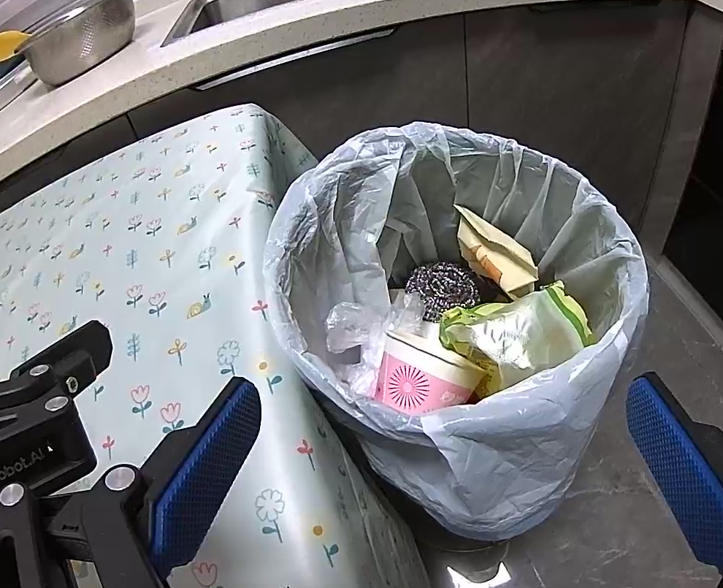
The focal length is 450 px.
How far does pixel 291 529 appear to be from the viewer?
0.193 meters

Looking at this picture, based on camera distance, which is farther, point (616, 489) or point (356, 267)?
point (616, 489)

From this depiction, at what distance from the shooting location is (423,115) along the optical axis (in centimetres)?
67.1

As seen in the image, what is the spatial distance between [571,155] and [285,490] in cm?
83.5

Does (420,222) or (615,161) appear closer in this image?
(420,222)

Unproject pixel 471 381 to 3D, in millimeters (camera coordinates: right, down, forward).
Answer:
(84, 69, 343)

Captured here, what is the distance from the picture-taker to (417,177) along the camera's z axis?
0.365 meters

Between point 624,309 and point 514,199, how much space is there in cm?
16.8

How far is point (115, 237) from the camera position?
37.8cm

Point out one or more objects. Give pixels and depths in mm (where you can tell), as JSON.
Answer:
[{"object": "pink paper cup", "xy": [423, 379], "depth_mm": 343}, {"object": "steel scourer", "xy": [442, 284], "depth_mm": 436}, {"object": "green snack wrapper", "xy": [515, 331], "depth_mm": 242}, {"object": "trash bin", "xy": [478, 467], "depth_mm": 226}, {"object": "clear plastic scrap", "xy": [354, 324]}, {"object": "yellow-beige packet", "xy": [496, 251], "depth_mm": 367}]

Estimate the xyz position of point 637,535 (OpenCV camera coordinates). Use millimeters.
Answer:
(520, 505, 689)

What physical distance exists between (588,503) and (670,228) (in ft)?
2.305

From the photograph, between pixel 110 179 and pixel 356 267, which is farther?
pixel 110 179

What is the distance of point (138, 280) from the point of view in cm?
33.1

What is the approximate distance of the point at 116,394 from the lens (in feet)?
0.866

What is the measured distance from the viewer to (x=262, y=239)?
0.331m

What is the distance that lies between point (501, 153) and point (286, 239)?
181mm

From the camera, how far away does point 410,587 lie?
321 millimetres
